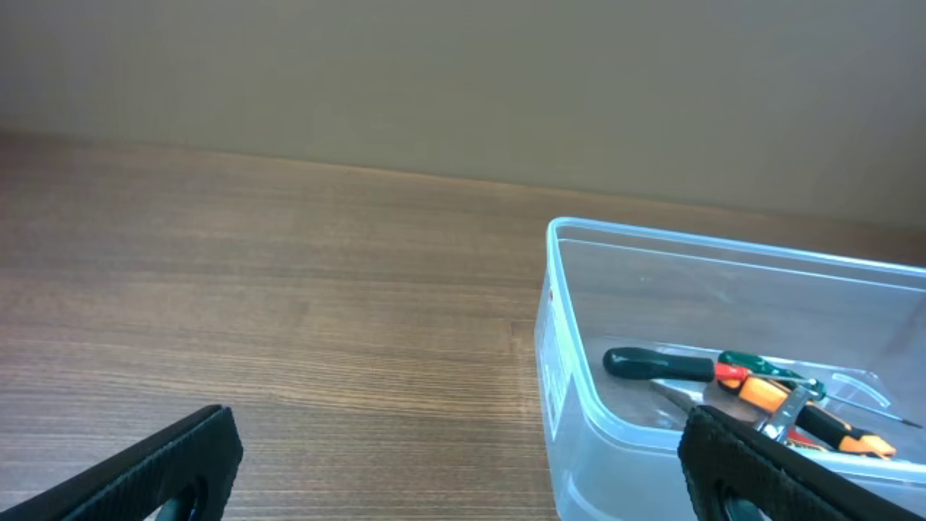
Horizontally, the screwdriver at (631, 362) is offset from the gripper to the right.
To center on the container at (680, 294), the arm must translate right.
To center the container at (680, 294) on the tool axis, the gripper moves 16.5 cm to the right and 10.7 cm down.
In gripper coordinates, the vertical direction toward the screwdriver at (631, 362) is down.
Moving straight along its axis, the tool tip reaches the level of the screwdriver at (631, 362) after 19.8 cm.
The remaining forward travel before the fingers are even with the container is 23.9 cm.
